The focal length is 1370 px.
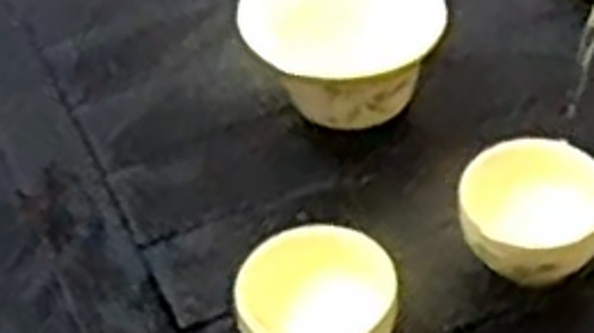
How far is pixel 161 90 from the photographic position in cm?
66.2

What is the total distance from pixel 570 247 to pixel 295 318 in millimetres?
109

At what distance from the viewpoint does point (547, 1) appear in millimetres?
674

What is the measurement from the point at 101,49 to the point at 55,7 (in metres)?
0.043

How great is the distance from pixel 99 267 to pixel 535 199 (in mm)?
184

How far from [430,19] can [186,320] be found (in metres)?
0.166

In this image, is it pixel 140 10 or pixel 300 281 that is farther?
pixel 140 10

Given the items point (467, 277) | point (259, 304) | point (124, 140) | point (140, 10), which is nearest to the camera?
point (259, 304)

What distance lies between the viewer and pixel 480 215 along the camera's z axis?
1.731 feet

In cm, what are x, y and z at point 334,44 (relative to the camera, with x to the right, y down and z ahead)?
(1.6, -5.2, 58.3)

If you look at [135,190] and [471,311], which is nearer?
[471,311]

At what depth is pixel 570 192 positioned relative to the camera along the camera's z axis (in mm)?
535

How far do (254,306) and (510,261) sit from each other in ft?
0.325

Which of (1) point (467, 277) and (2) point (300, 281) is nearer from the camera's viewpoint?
(2) point (300, 281)

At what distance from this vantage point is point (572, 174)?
1.774ft

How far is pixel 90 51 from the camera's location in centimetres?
68.5

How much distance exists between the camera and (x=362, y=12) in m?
0.598

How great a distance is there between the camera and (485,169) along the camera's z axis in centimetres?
53.8

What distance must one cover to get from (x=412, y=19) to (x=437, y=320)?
5.22 inches

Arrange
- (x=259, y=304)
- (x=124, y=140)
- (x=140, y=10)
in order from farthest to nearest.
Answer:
(x=140, y=10), (x=124, y=140), (x=259, y=304)

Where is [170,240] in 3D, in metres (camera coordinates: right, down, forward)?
(-0.053, 0.031, 0.593)

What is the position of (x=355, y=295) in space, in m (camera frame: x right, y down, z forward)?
(0.022, 0.048, 0.516)

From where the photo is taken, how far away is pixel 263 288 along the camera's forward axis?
514mm
